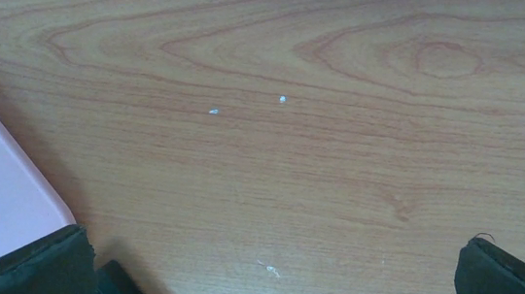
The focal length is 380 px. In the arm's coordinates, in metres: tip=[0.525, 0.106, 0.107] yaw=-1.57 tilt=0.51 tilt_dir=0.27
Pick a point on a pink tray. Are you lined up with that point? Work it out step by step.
Pink tray: pixel (13, 208)
Going straight down, the gripper lands at: (306, 196)
Gap right in the image ≈ -0.161 m
Gap up in the image ≈ -0.011 m
Image right, in the arm's axes = (cos(yaw), sin(yaw)) = (cos(-1.57), sin(-1.57)) = (0.001, -1.000)
Image up, in the arm's axes = (-sin(yaw), cos(yaw)) = (1.000, 0.001)
Move = gap right × image right + gap up × image up = -0.161 × (0.001, -1.000) + (-0.011) × (1.000, 0.001) = (-0.011, 0.161) m
New position = tip + move = (0.525, 0.106) + (-0.011, 0.161) = (0.514, 0.267) m
Length of the move = √((-0.011)² + 0.161²) = 0.161 m
Lined up (within 0.02 m)? 0.161 ≥ 0.02, so no
